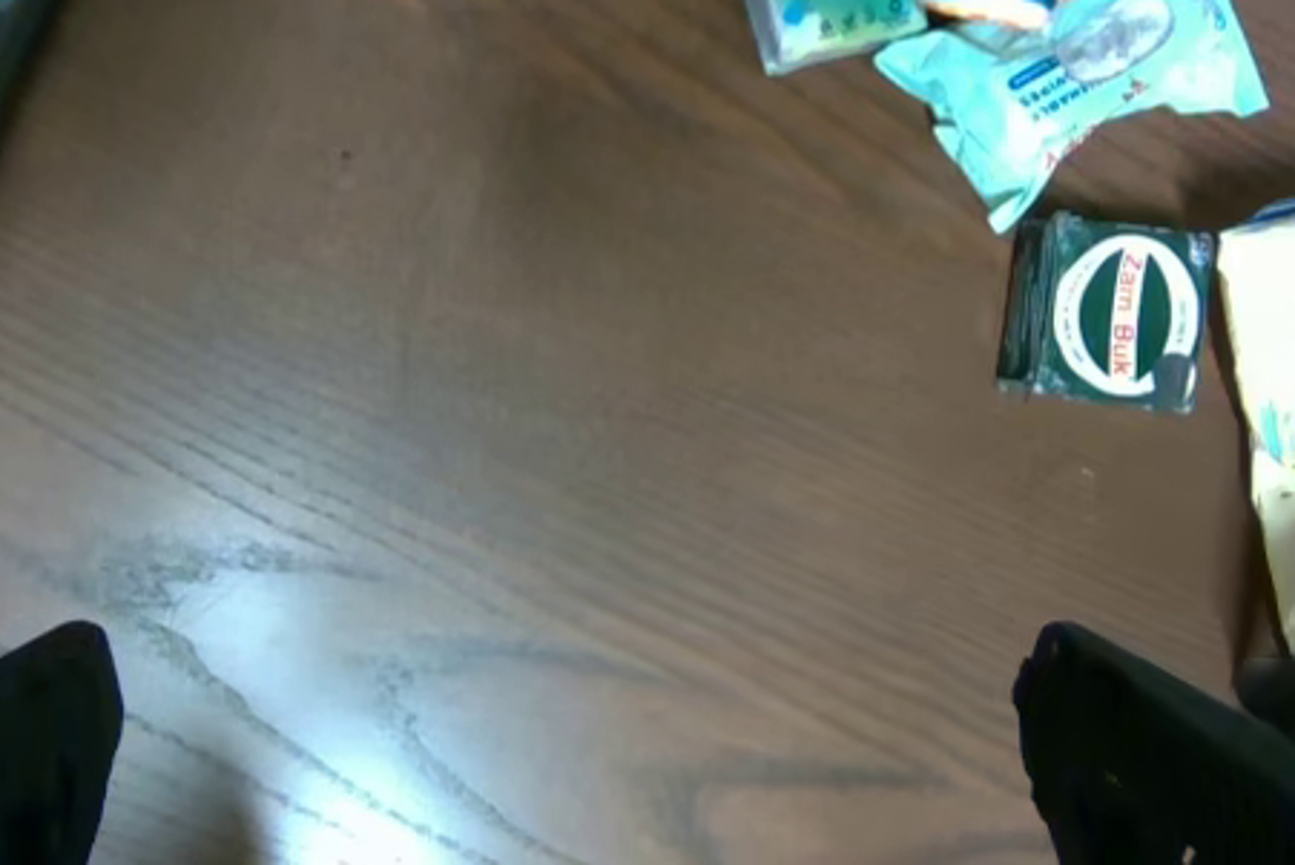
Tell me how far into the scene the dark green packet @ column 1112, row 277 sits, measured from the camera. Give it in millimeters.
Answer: Estimated at 322 millimeters.
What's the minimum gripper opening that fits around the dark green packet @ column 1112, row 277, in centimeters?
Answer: 6.5 centimeters or so.
